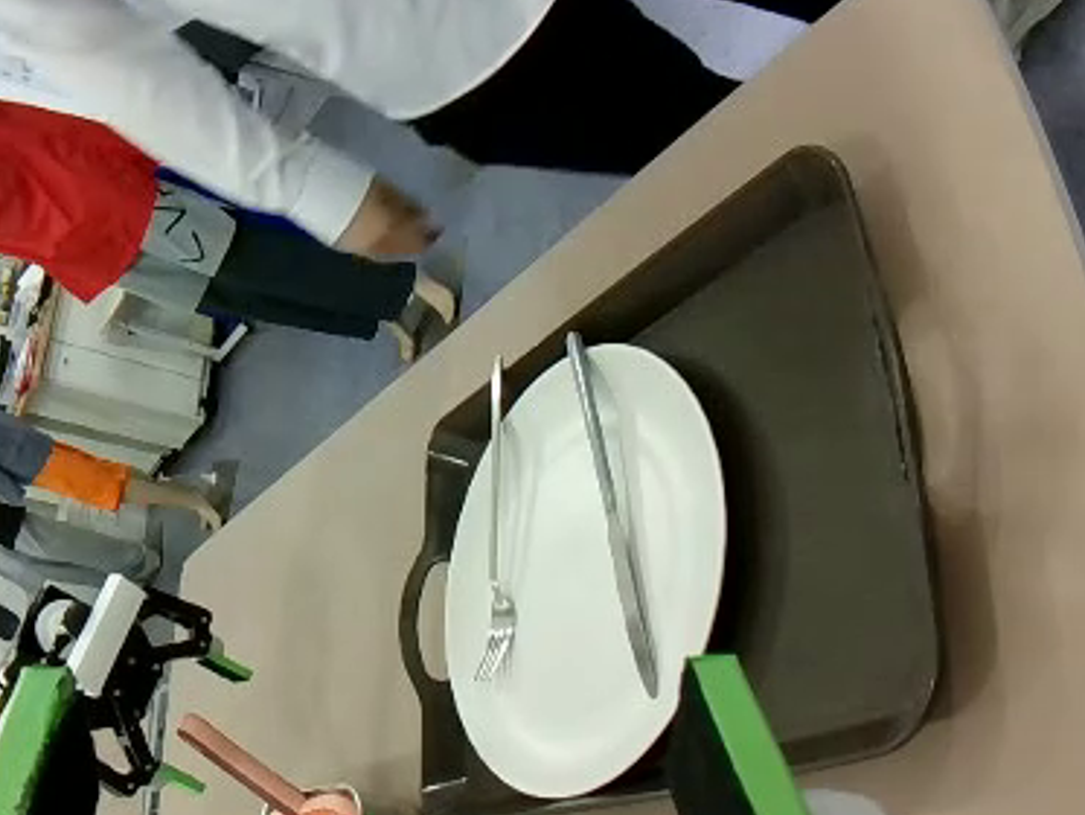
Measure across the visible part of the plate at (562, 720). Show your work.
Physical span ≈ 25.2 cm
Opposite edges: (548, 795), (623, 347)
Span in pixels = √((623 - 548)² + (795 - 347)²) = 454 px
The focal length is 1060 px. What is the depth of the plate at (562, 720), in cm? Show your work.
Distance = focal length · physical span / span in pixels = 1060 · 25.2 / 454 = 58.8 cm
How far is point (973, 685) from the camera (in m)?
0.362
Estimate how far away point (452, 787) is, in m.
0.654
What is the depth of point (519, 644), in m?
0.625
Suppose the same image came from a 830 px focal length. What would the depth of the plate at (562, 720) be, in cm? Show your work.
Distance = focal length · physical span / span in pixels = 830 · 25.2 / 454 = 46.1 cm
